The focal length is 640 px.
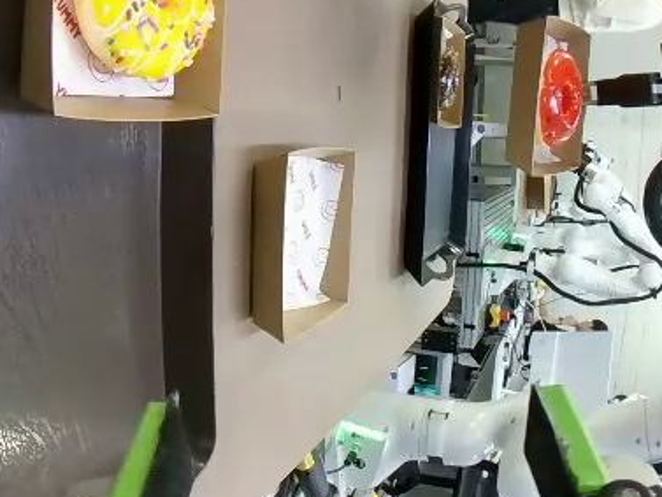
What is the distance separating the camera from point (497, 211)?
283.4 cm

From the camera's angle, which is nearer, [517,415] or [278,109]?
[278,109]

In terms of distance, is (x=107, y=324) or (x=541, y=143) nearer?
(x=107, y=324)

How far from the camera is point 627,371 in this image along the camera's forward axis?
13.506ft

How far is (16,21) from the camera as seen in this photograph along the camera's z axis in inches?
9.92

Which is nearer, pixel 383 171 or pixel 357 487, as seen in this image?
pixel 383 171

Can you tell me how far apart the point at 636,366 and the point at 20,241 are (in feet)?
14.873

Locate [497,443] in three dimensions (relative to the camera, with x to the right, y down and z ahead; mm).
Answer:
(279, 336, 1027)

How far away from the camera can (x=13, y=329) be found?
0.274m

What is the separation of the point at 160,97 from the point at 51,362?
0.509ft

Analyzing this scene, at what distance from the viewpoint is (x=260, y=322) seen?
0.488 metres

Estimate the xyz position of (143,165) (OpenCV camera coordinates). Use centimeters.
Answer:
(-10.8, -4.6, 35.1)

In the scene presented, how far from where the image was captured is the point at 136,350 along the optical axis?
0.362m

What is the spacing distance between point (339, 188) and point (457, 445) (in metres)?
0.628

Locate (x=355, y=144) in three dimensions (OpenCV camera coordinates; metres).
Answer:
(0.026, -0.109, 0.666)

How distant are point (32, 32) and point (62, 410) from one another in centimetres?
18.7

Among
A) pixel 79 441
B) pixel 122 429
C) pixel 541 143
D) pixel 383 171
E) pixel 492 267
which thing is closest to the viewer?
pixel 79 441

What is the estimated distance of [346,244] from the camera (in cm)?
58.7

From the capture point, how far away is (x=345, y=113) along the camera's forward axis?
632 millimetres

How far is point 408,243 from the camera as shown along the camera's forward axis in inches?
33.74

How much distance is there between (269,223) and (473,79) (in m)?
0.667

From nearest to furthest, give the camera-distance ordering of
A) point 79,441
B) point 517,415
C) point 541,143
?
1. point 79,441
2. point 541,143
3. point 517,415

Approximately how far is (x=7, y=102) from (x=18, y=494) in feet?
0.618
